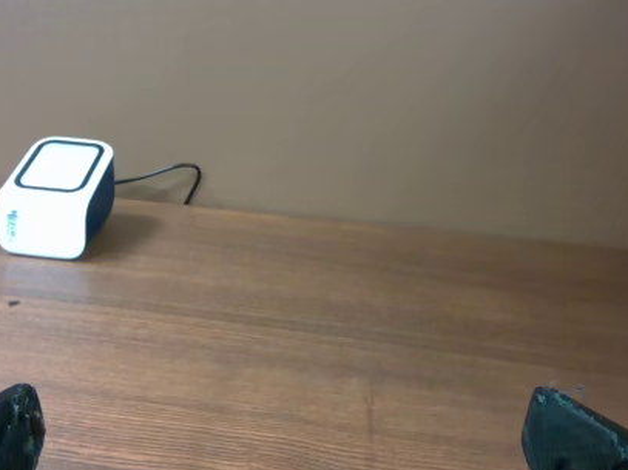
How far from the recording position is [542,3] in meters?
0.541

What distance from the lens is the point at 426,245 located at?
1.992 ft

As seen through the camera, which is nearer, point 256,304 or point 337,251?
point 256,304

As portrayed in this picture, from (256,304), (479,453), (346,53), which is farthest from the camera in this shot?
(346,53)

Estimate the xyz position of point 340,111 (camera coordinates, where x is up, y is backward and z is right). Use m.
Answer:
(0.145, -0.587, 0.030)

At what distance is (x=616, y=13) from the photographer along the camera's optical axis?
546 mm

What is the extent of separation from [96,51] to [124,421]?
42.7 centimetres

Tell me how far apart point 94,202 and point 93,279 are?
0.081 metres

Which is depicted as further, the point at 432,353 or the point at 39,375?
the point at 432,353

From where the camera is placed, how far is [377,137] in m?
0.600

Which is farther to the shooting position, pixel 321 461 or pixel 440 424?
pixel 440 424

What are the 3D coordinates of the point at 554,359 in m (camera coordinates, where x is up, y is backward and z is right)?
(-0.105, -0.433, 0.202)

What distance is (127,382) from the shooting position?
34.4 cm

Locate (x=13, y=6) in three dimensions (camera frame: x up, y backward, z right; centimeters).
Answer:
(25.5, -53.1, -33.6)

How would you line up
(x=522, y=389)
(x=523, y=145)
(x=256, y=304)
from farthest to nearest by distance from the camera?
(x=523, y=145) > (x=256, y=304) > (x=522, y=389)

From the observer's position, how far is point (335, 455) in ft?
1.029

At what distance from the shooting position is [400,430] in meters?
0.340

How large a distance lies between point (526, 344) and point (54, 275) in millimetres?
430

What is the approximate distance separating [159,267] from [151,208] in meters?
0.145

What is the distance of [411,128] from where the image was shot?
1.956ft

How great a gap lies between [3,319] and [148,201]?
0.271m

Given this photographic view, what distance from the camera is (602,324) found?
495 mm

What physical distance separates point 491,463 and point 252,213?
0.399m
